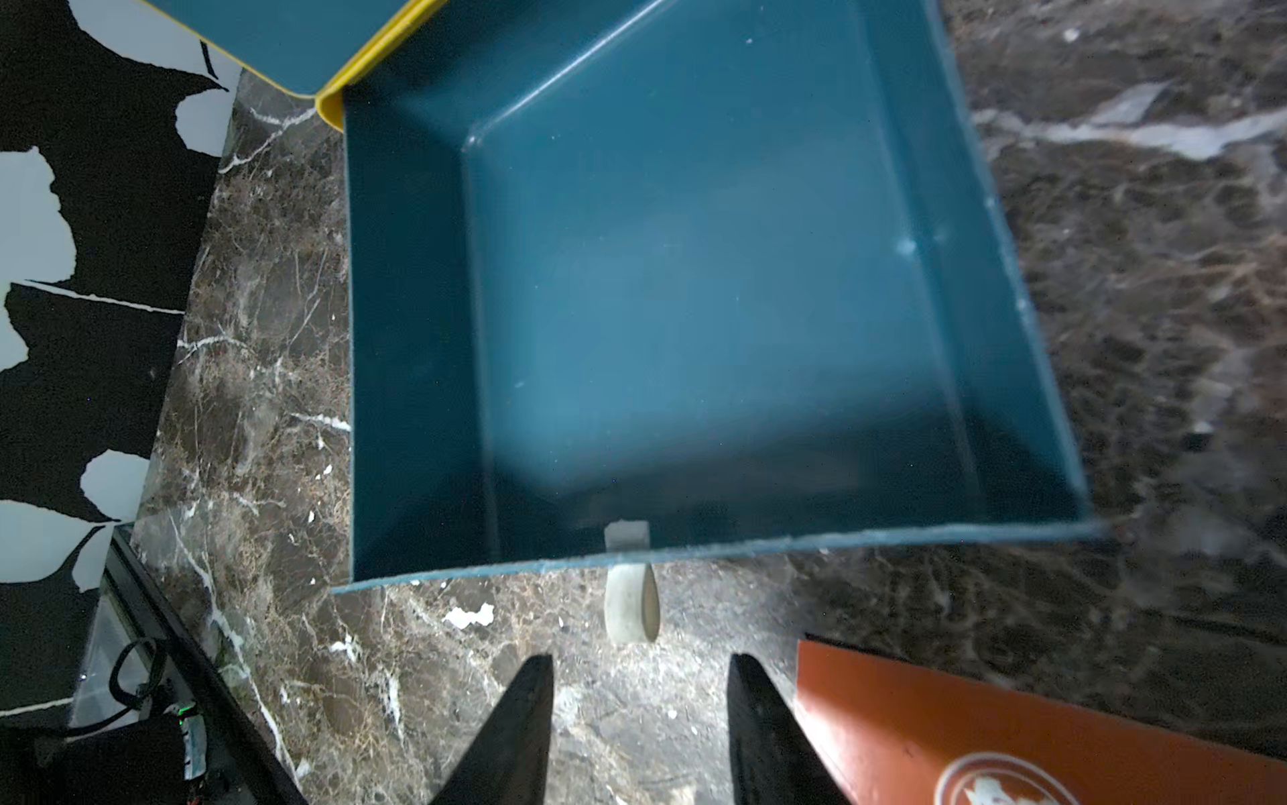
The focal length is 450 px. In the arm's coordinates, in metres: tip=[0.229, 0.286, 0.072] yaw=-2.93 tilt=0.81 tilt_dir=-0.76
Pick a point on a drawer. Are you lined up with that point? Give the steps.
Drawer: at (411, 347)
Spot straight below the gripper: (731, 612)
Error right in the image: about -0.114 m
Error up in the image: about 0.089 m
Image right, in the arm's axes = (cos(yaw), sin(yaw)) = (cos(-2.93), sin(-2.93)) = (-0.978, -0.210)
Image up, in the arm's axes = (-sin(yaw), cos(yaw)) = (0.210, -0.978)
Move = error right * image right + error up * image up = -0.114 * (-0.978, -0.210) + 0.089 * (0.210, -0.978) = (0.130, -0.063) m
New position = tip + move = (0.229, 0.286) + (0.130, -0.063) = (0.359, 0.223) m
Distance to move = sqrt(0.130^2 + (-0.063)^2) = 0.144 m
Lined up (within 0.02 m)? 0.144 >= 0.02, so no
